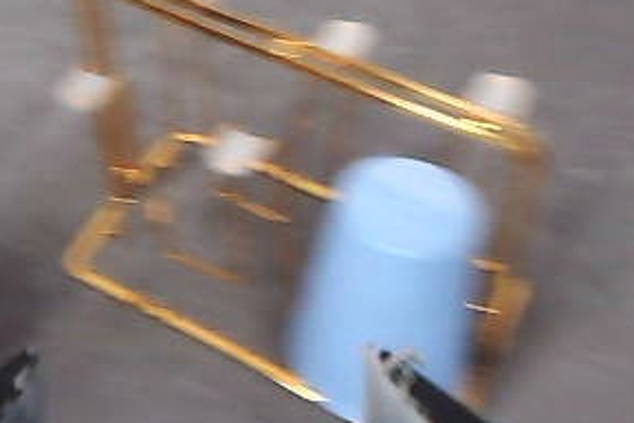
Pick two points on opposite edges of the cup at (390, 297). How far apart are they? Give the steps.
True size ≈ 12.6 cm
Endpoints: (356, 422), (428, 163)
Apparent size = √((428 − 356)² + (422 − 163)²) = 269 px
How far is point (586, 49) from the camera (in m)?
0.68
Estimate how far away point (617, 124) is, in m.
0.63
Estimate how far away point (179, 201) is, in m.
0.60
